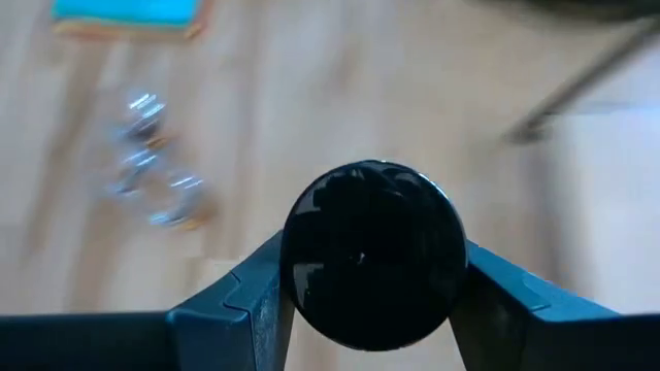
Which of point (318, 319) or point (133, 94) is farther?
point (133, 94)

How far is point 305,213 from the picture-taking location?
79mm

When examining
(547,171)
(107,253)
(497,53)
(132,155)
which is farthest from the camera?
(497,53)

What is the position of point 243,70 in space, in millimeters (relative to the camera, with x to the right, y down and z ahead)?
(-85, -108, 306)

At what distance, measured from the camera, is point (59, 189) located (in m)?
0.28

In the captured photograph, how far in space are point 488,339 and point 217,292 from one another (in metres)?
0.06

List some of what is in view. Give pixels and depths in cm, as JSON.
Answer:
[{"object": "black lid", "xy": [373, 253], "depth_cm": 7.8}]

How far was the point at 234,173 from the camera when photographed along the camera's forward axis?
11.06 inches

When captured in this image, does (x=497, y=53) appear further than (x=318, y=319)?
Yes

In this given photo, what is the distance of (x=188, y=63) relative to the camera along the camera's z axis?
307 millimetres

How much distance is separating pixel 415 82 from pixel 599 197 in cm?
17.0

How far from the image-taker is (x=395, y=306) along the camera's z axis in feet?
0.25

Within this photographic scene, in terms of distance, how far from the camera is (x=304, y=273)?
0.08 meters

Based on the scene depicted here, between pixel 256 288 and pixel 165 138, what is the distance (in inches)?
10.41

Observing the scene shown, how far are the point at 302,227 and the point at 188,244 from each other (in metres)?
0.22

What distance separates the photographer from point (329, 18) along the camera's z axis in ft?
1.06

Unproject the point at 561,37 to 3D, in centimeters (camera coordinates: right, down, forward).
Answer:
(22.0, -14.7, 32.3)

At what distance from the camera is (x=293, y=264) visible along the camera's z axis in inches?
3.08
